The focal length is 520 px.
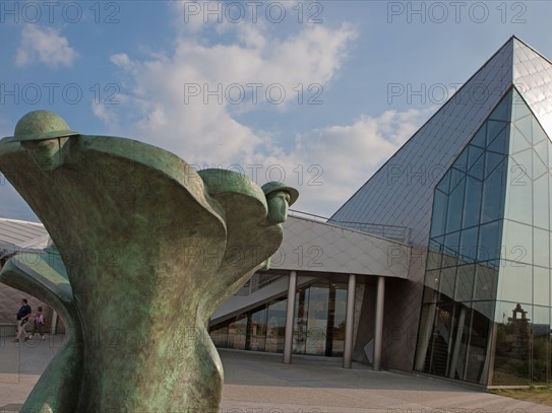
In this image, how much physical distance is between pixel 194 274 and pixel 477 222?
43.8 feet

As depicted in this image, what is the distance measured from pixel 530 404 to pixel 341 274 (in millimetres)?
8781

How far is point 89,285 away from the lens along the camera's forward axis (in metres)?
4.26

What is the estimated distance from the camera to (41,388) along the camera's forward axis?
13.4ft

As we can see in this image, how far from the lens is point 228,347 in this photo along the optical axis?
24614 mm

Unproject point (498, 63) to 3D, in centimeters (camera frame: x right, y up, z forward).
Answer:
(771, 497, 1790)

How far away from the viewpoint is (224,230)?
418cm

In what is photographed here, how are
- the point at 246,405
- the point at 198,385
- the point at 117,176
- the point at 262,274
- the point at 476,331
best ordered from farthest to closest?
1. the point at 262,274
2. the point at 476,331
3. the point at 246,405
4. the point at 198,385
5. the point at 117,176

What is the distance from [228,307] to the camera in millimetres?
22736

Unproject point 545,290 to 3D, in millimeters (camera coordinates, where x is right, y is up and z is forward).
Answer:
(8099, -2538, 15515)

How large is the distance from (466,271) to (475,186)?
2.76 meters

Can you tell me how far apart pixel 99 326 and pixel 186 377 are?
2.85 feet

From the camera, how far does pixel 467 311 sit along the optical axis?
15278mm

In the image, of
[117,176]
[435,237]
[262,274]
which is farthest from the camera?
[262,274]

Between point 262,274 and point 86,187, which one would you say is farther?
point 262,274

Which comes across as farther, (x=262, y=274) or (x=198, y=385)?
(x=262, y=274)

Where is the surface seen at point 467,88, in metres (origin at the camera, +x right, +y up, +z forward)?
(7.30, 4.50, 19.75)

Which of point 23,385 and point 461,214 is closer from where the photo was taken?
point 23,385

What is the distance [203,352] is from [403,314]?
1578 centimetres

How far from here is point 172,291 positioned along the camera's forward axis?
13.6ft

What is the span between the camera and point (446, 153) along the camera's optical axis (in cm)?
1897

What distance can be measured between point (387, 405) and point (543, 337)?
7673mm

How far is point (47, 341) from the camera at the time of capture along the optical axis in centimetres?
1939
